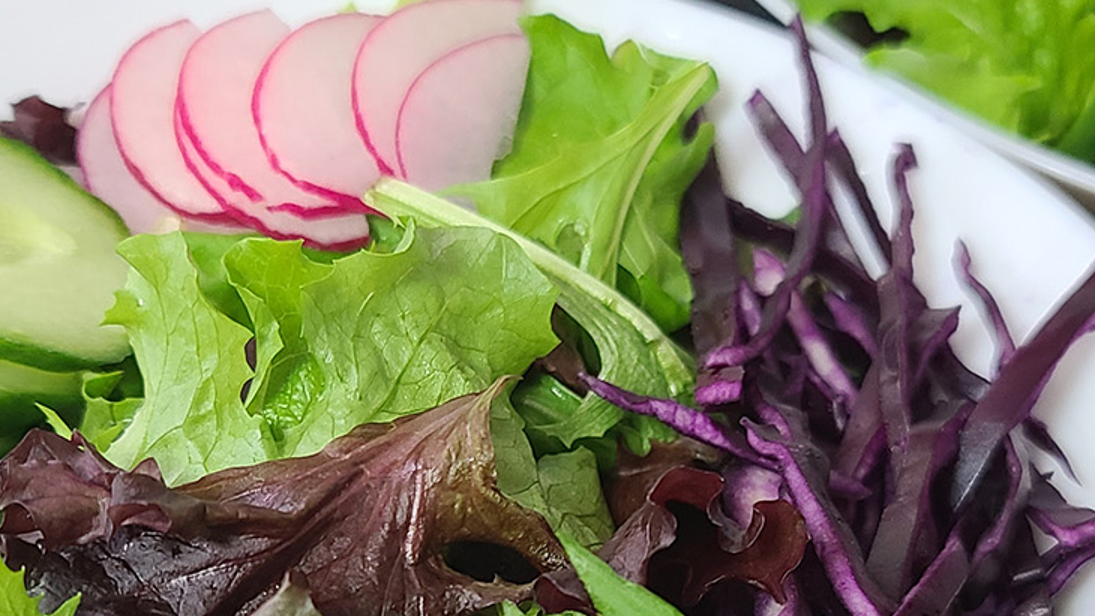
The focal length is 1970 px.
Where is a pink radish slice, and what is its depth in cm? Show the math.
Location: (231, 117)
Opposite edges: (218, 20), (254, 218)
Size in the image = sqrt((254 - 218)^2 + (218 - 20)^2) = 201 px
True size ≈ 3.4 cm
Depth = focal length * true size / size in the image = 1970 * 3.4 / 201 = 33.3 cm
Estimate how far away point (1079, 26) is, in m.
0.393
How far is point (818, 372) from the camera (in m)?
0.322
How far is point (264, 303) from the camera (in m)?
0.276
